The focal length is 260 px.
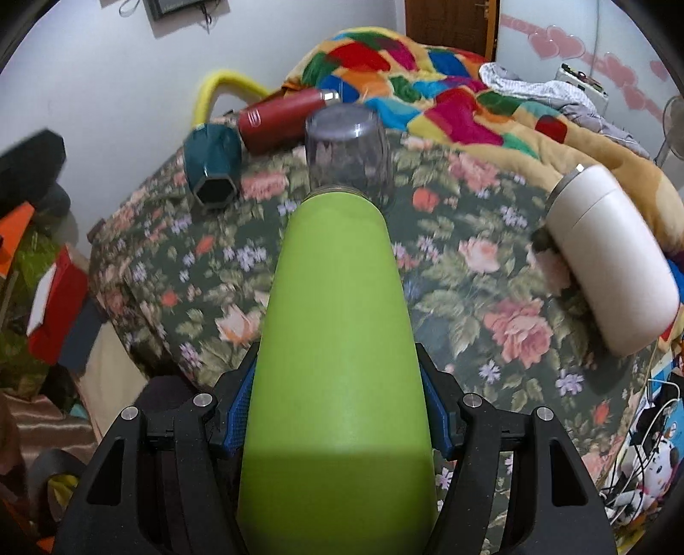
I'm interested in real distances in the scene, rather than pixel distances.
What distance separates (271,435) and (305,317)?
4.1cm

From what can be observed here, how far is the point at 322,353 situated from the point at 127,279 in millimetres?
284

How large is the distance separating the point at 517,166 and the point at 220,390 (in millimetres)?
495

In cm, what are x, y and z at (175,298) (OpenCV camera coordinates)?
(-14.5, 1.5, 21.0)

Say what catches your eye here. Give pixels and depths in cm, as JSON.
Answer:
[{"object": "lime green cup", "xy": [338, 342], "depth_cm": 8.2}, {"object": "floral cloth", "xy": [449, 273], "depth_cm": 18.1}]

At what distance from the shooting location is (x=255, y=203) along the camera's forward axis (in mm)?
252

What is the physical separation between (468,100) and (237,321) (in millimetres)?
616

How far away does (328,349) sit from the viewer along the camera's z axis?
0.263ft

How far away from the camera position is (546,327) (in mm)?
147

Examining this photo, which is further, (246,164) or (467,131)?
(467,131)

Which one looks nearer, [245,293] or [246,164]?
[245,293]

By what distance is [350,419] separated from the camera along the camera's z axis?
2.58 inches

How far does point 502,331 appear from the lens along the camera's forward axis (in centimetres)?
15.4

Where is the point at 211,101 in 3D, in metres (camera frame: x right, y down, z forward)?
(-0.614, -0.910, 0.990)

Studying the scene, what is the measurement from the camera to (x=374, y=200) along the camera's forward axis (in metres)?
0.20

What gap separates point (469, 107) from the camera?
0.42 metres

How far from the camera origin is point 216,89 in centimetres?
96.0

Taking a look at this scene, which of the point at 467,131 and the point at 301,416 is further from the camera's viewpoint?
the point at 467,131
